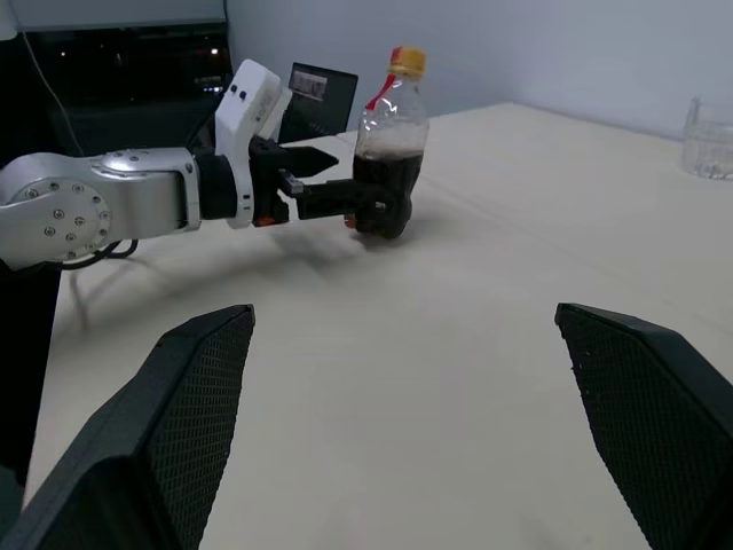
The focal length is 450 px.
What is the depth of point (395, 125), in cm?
36.5
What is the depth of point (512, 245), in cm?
40.7
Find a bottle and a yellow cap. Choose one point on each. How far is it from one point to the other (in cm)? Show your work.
Bottle: pixel (395, 125), depth ~ 36.5 cm
Yellow cap: pixel (408, 60), depth ~ 36.2 cm
Difference across the image ~ 5.3 cm
Depth difference = 36.5 - 36.2 = 0.3 cm
Distance = sqrt(difference across the image**2 + depth difference**2) = sqrt(5.3**2 + 0.3**2) = 5.3 cm
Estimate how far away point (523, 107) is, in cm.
84.9
